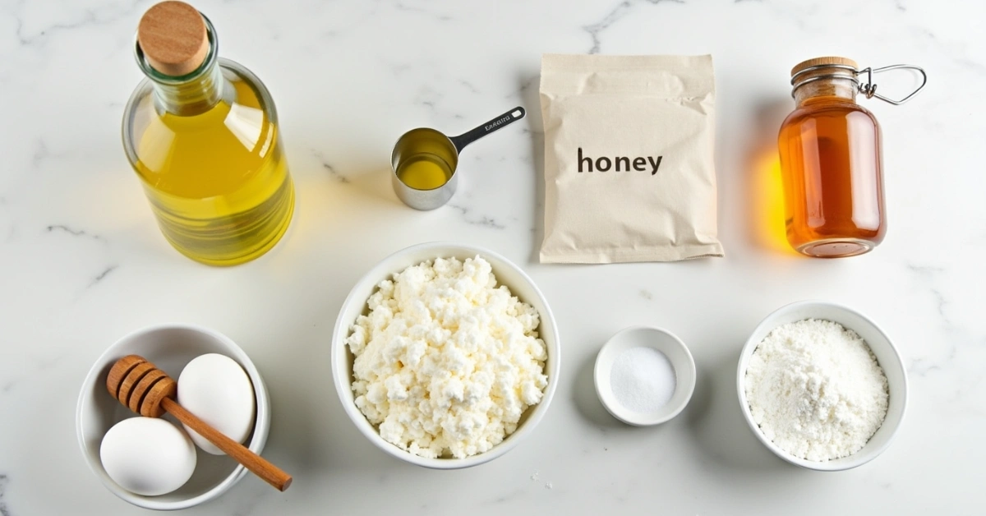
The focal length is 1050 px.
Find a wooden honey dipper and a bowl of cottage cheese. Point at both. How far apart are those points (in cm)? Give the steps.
Wooden honey dipper: pixel (159, 401), depth ≈ 61.9 cm
Bowl of cottage cheese: pixel (445, 355), depth ≈ 60.0 cm
Gap in the image plane ≈ 17.2 cm
Depth gap = 61.9 - 60.0 = 1.9 cm
Total distance = √(gap in the image plane² + depth gap²) = √(17.2² + 1.9²) = 17.3 cm
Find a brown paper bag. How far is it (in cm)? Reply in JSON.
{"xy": [627, 158], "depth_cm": 71.4}
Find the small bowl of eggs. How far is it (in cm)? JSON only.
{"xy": [164, 439], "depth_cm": 60.2}
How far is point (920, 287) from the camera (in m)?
0.724
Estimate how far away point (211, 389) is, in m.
0.608
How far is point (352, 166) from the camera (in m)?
0.712
